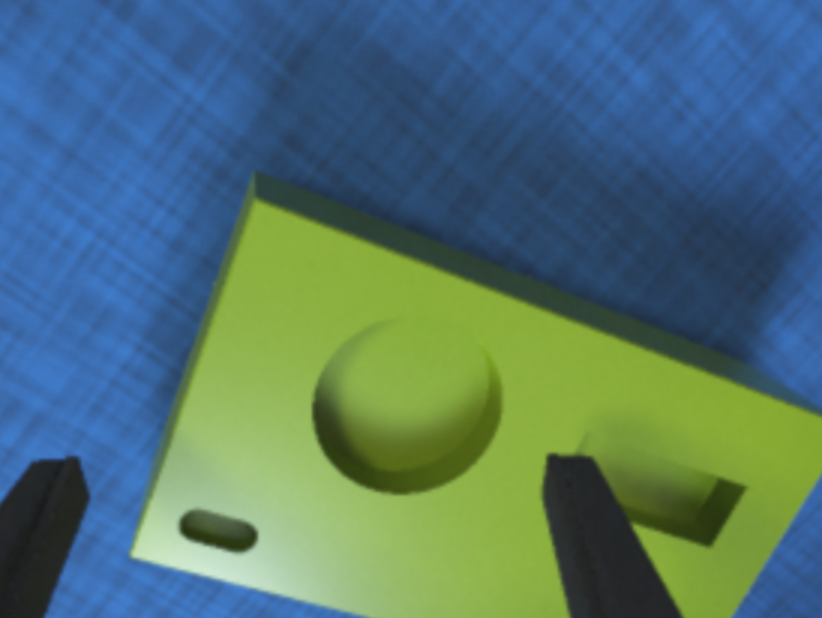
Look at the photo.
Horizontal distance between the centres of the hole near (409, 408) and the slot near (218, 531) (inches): 2
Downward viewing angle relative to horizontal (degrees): 71
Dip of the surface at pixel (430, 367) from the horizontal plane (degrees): 0
